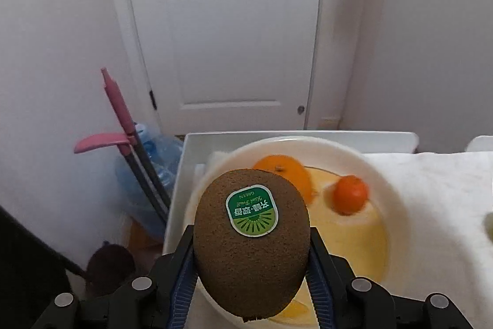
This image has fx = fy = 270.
Query: Set the gripper width for the kiwi @ 250,251: how wide is it?
A) 2.5 cm
B) 1.4 cm
C) 0.8 cm
D) 4.4 cm
Result: D)
Query: How far is the plate @ 319,153 from where the picture was taken?
A) 16.1 cm
B) 27.5 cm
C) 80.2 cm
D) 47.0 cm
Result: B)
Query: How far away from the viewer does the kiwi @ 250,251 sit?
A) 9.1 cm
B) 16.3 cm
Result: A)
